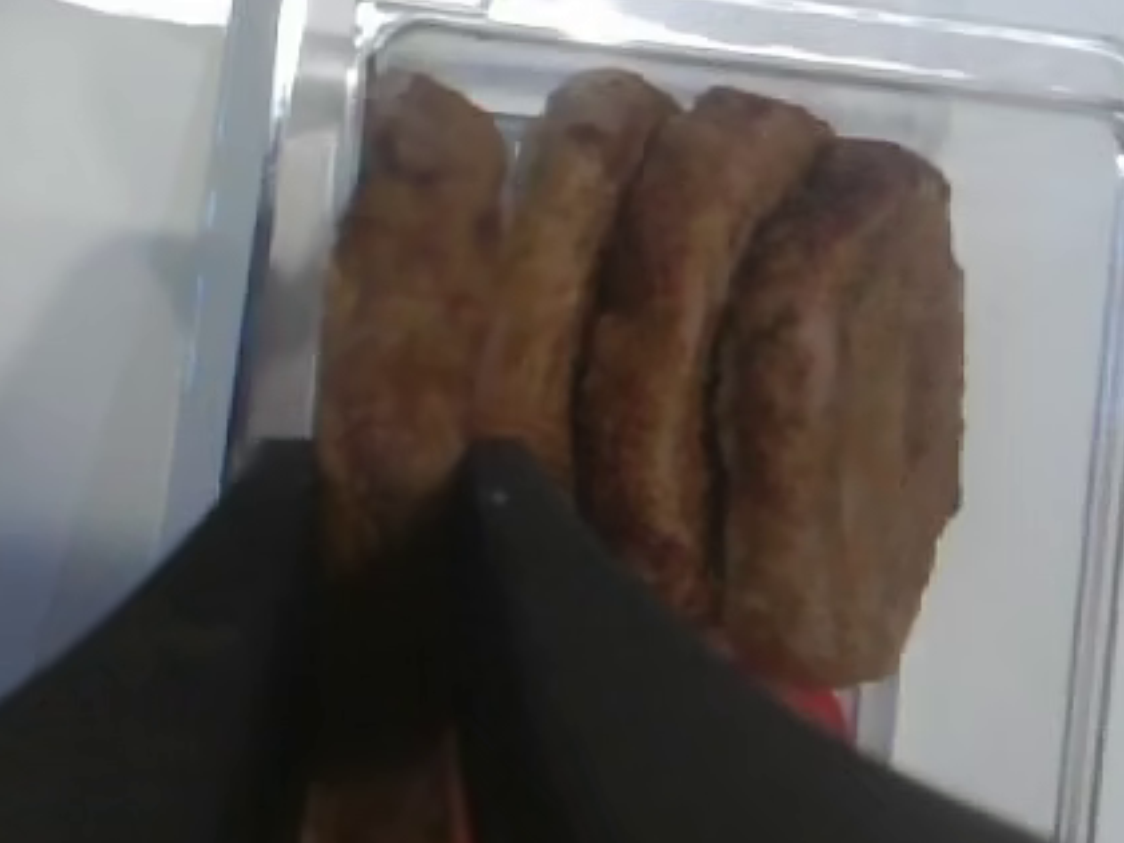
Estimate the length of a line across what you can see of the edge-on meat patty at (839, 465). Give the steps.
Physical span ~ 8.8 cm
Edge pixels: (839, 142), (839, 686)
Apparent span = 686 - 142 = 544 px
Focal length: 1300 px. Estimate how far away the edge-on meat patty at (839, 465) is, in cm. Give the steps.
Distance = focal length * physical span / apparent span = 1300 * 8.8 / 544 = 21.0 cm
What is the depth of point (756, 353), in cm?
18.6
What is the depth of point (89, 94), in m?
0.228
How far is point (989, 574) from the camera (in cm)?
26.3
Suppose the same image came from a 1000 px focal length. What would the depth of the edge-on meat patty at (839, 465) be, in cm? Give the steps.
Distance = focal length * physical span / apparent span = 1000 * 8.8 / 544 = 16.2 cm
